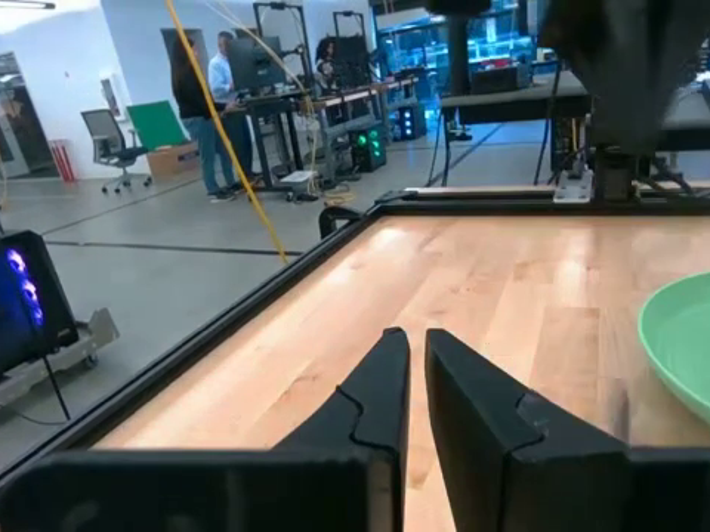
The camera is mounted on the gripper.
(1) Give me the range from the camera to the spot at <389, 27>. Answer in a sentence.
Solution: The scene depth at the spot at <389, 27> is 533 cm.
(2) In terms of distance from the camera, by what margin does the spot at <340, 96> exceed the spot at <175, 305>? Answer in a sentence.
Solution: In this image, the spot at <340, 96> is behind the spot at <175, 305> by roughly 226 cm.
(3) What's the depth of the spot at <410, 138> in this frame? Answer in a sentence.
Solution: In this image, the depth of the spot at <410, 138> is roughly 586 cm.
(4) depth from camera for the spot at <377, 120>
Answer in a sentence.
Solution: The spot at <377, 120> lies at roughly 534 cm from the camera.
